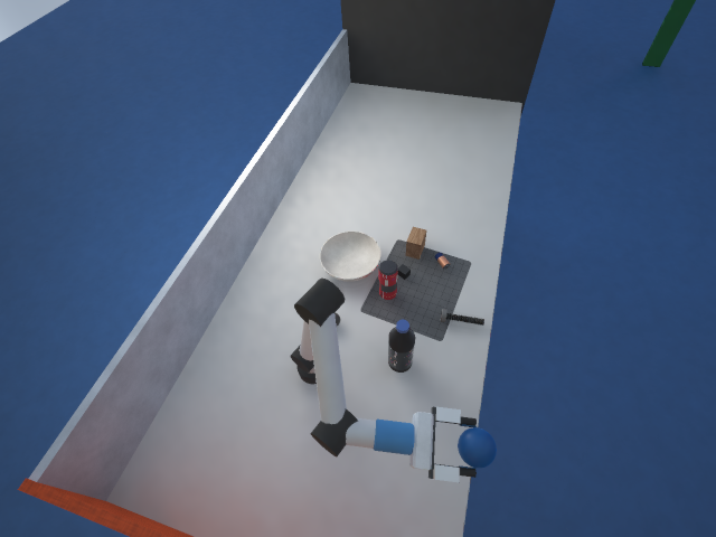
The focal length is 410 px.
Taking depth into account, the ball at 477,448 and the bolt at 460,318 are 489 mm apart.
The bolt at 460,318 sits 1162 mm from the camera.
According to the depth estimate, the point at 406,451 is 721 mm from the camera.
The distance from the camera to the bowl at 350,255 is 1344 mm.
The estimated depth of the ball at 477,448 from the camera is 711 mm.
